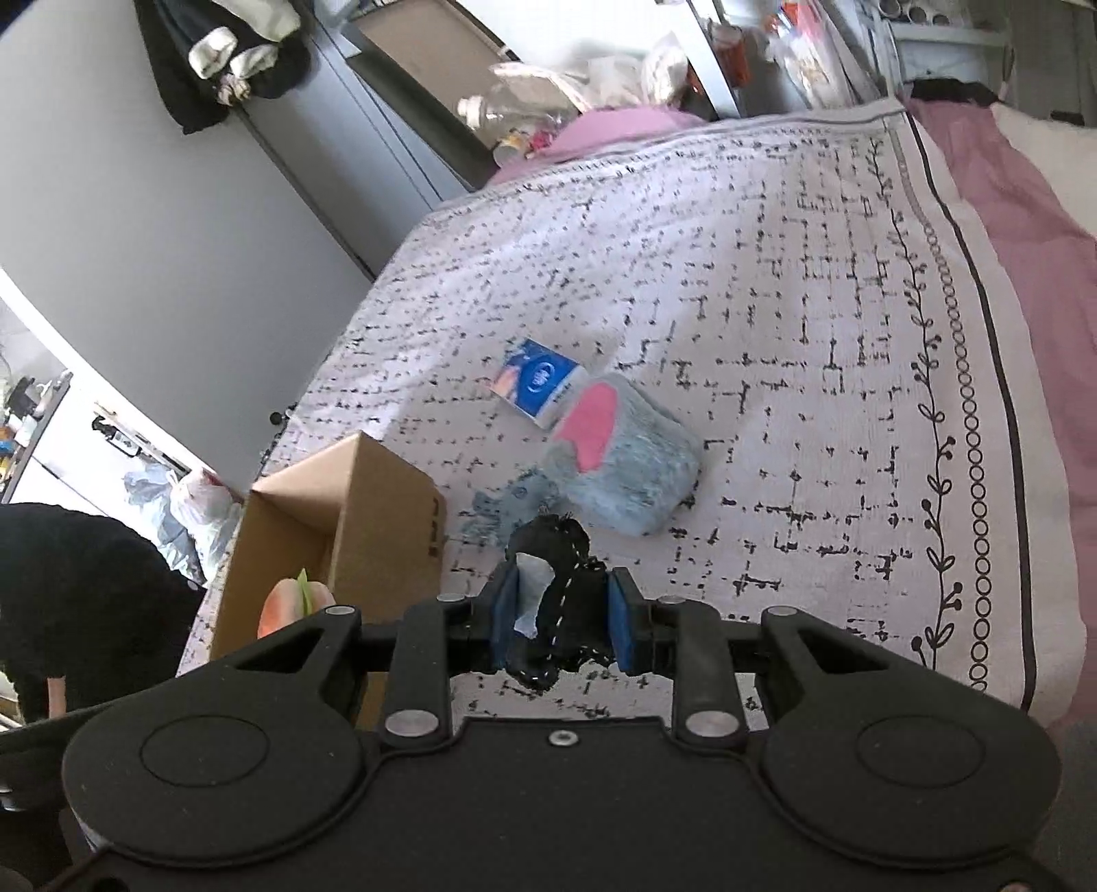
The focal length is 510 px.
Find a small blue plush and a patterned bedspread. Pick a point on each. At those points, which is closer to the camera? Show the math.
Small blue plush: pixel (622, 460), depth ≈ 25.0 cm
Patterned bedspread: pixel (801, 286), depth ≈ 34.3 cm
Depths: 25.0 < 34.3
Closer: small blue plush
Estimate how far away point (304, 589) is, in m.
0.171
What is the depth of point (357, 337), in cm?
63.5
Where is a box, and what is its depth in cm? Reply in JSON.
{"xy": [356, 519], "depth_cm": 29.5}
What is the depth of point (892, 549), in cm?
22.3
